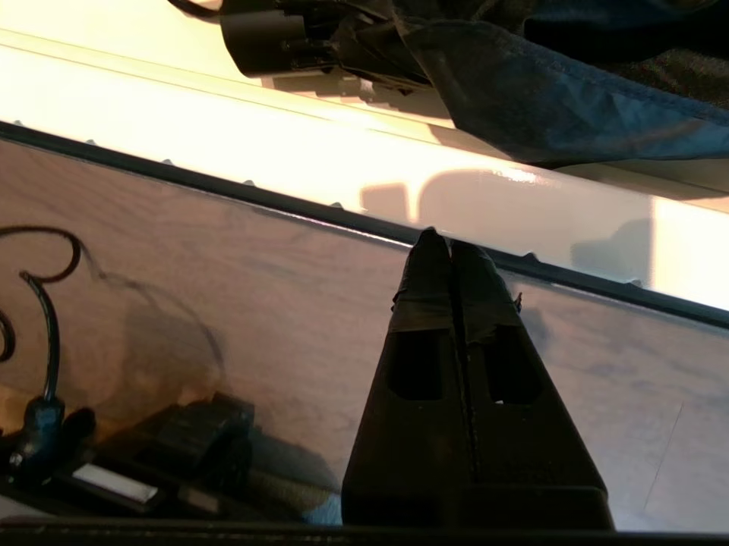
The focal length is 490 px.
How far into the scene is the surface at 134,347, counting from the camera?
633 mm.

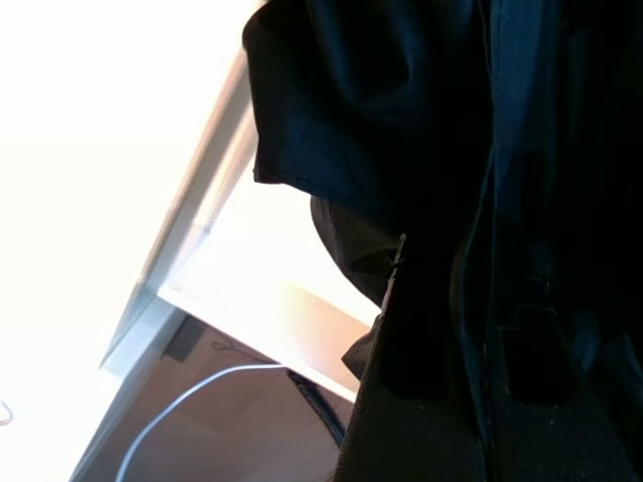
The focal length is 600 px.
How far into the scene is the surface at 269,415, counting from the camera?
1301 mm.

